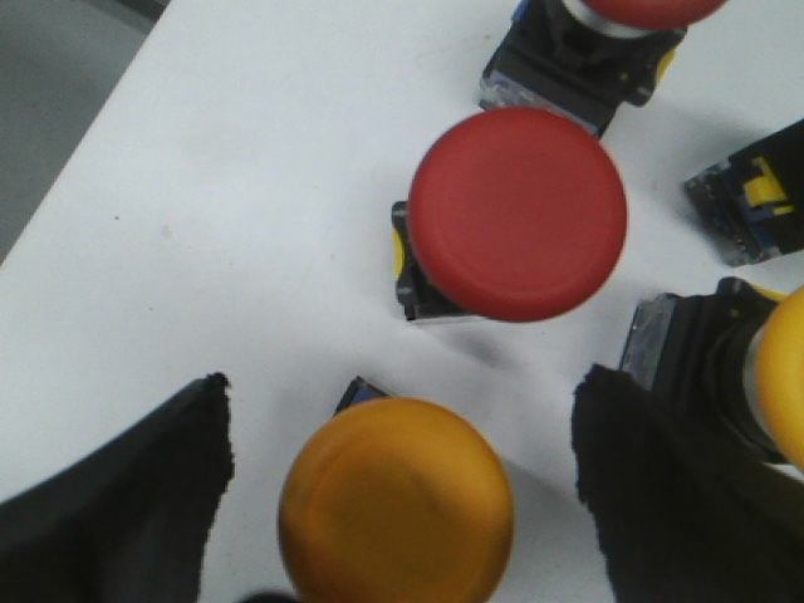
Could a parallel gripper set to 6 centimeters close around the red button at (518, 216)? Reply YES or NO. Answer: YES
